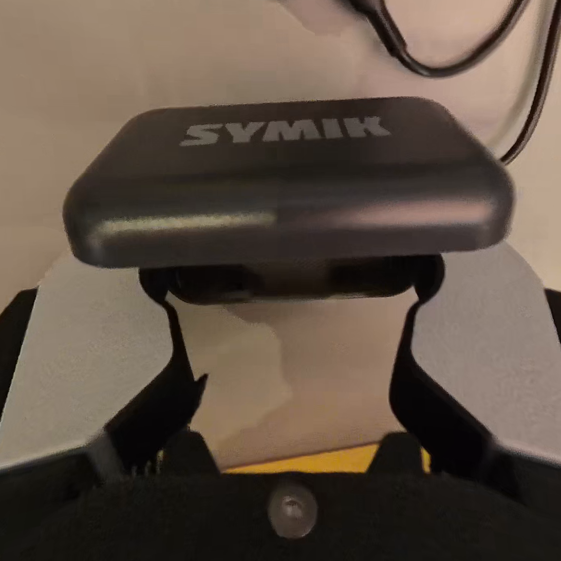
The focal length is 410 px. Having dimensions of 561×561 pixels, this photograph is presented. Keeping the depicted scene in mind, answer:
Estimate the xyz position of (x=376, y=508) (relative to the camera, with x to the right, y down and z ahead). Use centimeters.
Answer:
(1.2, 2.6, 5.4)

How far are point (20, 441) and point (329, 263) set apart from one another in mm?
76

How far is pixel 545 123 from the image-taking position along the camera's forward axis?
14.0 centimetres

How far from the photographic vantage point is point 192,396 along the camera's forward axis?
0.273ft

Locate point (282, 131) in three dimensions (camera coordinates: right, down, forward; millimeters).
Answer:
(1, -30, 77)

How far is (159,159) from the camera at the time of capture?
7.0cm

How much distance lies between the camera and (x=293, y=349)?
21.2 cm

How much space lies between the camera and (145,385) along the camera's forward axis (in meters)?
0.07

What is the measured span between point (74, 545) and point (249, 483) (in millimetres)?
20

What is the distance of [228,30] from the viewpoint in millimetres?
122

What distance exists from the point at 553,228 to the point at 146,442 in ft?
0.56

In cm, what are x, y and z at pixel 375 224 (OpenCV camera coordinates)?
(1.5, -0.9, 6.4)

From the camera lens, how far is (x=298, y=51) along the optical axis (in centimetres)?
12.5

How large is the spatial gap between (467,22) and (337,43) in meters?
0.04

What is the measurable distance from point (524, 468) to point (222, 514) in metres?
0.04

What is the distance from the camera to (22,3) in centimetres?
11.8

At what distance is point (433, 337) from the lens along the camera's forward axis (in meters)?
0.08
